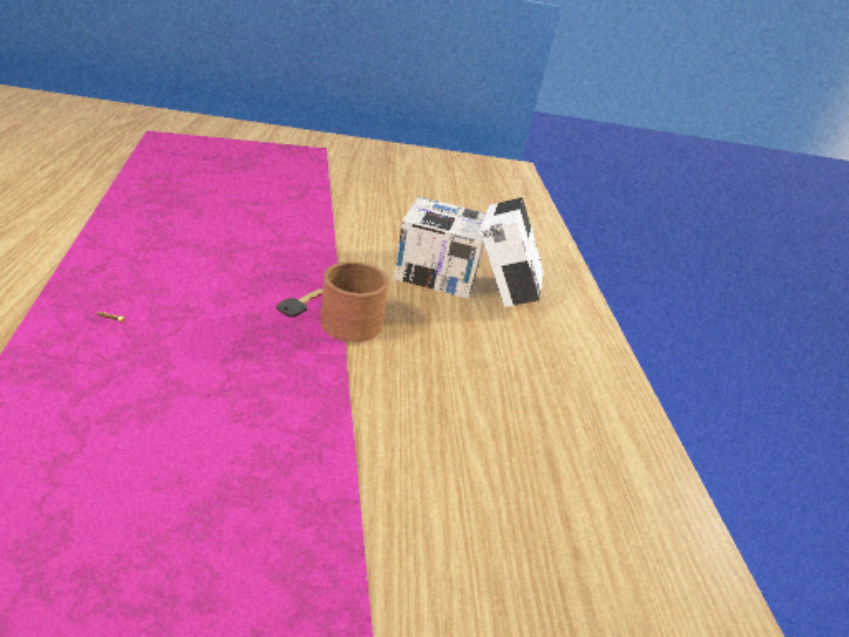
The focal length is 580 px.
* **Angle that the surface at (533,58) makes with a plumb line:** 0°
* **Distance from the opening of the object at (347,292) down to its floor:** 3.4 centimeters
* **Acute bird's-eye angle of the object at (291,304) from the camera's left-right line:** 56°
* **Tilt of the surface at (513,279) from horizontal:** 90°
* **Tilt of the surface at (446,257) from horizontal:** 90°
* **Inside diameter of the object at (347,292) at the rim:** 3.9 centimeters
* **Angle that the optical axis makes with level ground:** 34°
